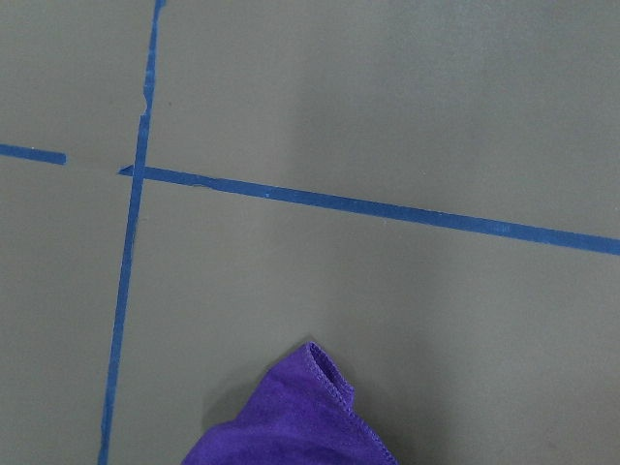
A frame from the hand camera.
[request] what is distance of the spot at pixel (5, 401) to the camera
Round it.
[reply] approximately 0.41 m
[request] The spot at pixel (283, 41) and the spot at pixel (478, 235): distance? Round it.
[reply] approximately 0.20 m
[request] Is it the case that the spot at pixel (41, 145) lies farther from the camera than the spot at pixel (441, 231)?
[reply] yep
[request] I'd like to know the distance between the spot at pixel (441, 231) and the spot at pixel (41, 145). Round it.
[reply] approximately 0.34 m
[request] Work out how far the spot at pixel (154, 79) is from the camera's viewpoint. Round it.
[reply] approximately 0.36 m
